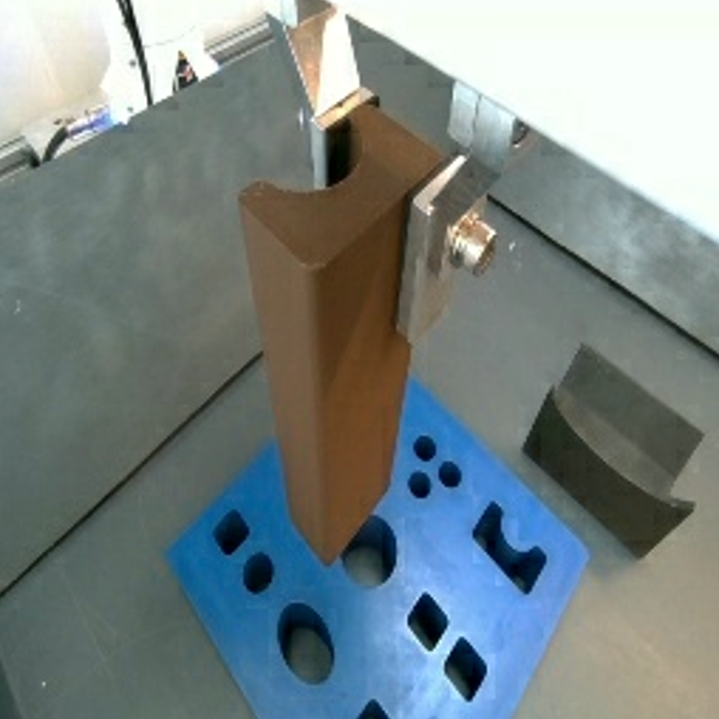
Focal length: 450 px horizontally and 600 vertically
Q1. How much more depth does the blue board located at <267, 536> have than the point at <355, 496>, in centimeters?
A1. 13.4 cm

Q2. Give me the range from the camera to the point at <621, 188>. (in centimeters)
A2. 54.2 cm

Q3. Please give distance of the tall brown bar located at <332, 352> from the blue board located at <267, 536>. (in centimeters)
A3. 23.7 cm

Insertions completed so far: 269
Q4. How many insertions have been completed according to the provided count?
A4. According to the count, 269 insertions have been completed.

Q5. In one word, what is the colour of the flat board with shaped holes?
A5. Blue

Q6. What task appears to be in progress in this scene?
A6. A gripper appears to be holding a notched block above a board with shaped holes, possibly to insert it.

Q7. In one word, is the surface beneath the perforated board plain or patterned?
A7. Plain

